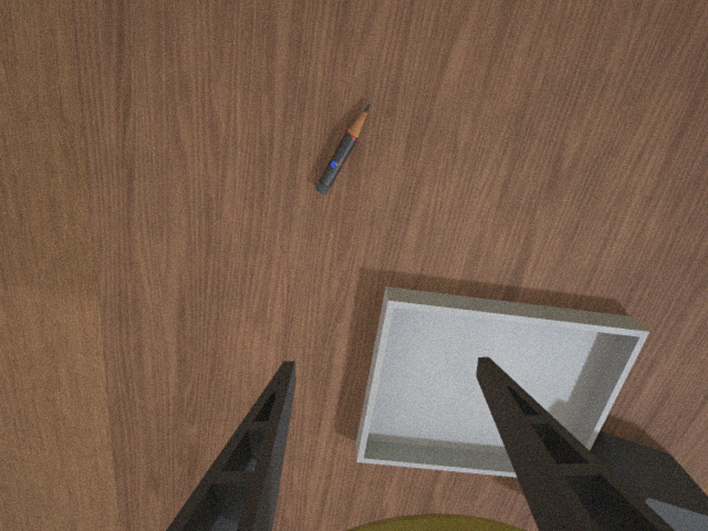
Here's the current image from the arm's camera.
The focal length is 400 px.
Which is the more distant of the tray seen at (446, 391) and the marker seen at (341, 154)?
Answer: The tray.
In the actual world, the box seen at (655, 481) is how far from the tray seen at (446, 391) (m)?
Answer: 0.271 m.
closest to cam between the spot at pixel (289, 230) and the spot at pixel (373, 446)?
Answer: The spot at pixel (289, 230).
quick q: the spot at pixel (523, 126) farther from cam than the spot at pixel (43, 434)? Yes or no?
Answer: No.
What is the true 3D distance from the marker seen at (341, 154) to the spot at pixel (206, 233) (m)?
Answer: 0.170 m.
